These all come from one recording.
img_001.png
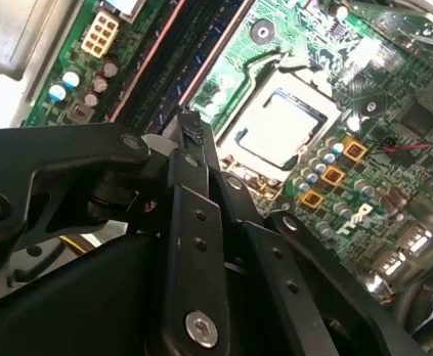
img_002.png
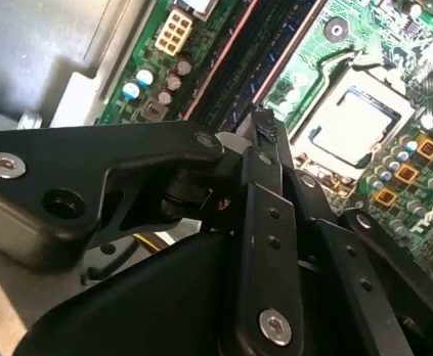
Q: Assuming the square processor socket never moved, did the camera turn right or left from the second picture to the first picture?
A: right
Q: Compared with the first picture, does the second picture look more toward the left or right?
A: left
